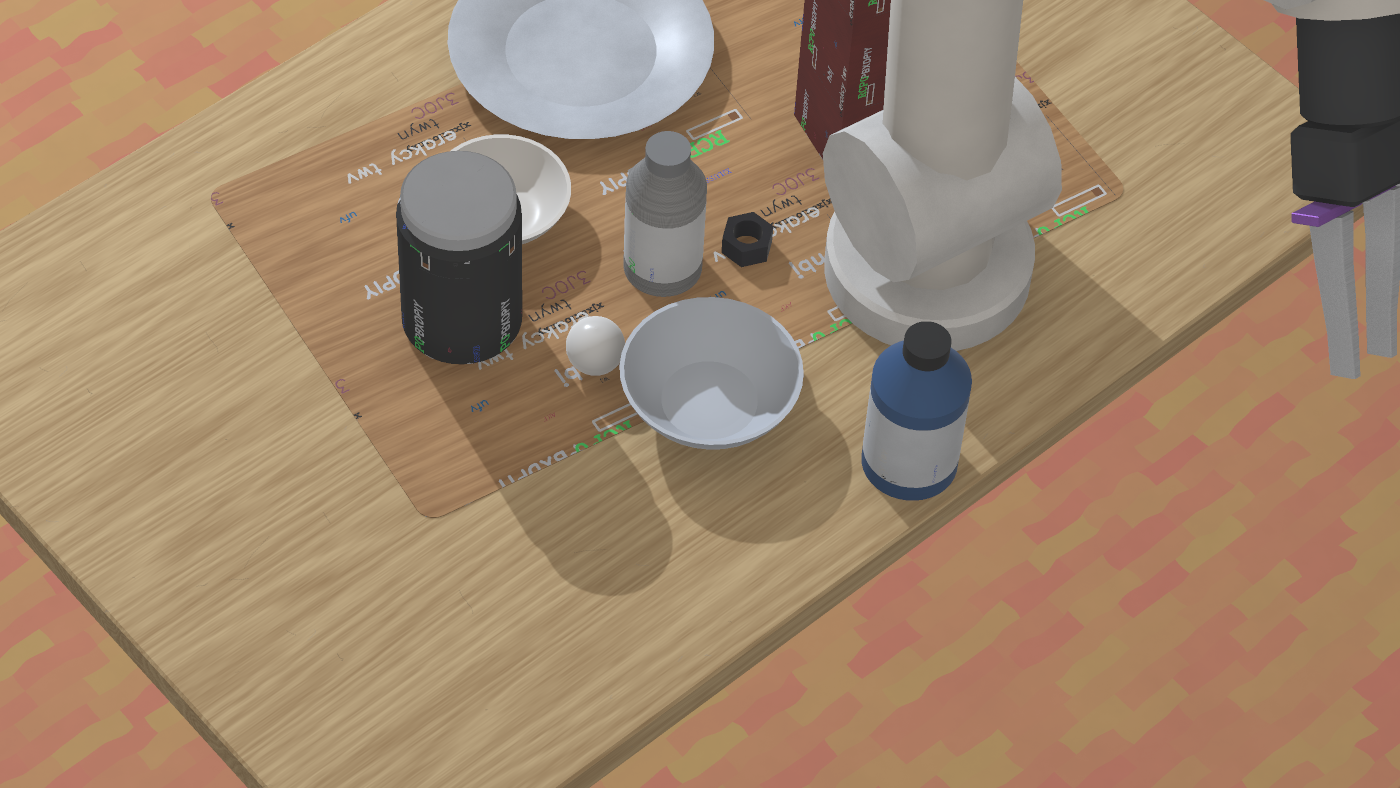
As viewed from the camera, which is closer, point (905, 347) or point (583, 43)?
point (905, 347)

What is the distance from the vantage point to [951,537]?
3.06 m

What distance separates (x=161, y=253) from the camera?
234.1 centimetres

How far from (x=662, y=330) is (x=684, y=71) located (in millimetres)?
244

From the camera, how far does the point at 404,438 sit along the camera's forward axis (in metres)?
2.26

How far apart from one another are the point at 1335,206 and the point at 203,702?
770mm

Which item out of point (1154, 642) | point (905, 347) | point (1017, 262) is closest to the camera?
point (905, 347)

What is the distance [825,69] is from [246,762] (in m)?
0.63

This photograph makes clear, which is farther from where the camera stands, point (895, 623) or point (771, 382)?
point (895, 623)

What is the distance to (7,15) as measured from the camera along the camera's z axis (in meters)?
3.39

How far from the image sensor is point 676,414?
7.450 ft

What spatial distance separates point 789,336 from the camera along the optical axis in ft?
7.45

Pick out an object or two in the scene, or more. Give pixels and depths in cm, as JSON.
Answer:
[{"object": "plate", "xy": [581, 61], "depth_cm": 245.3}, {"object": "nut", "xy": [747, 250], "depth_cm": 233.9}]

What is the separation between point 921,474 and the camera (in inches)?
87.35

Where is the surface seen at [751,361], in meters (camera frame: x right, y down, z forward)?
(0.035, -0.022, 2.291)

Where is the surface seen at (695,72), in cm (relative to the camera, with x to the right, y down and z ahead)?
(-0.3, -22.9, 243.6)

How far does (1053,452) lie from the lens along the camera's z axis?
3.12 m

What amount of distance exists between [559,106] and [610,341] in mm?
236
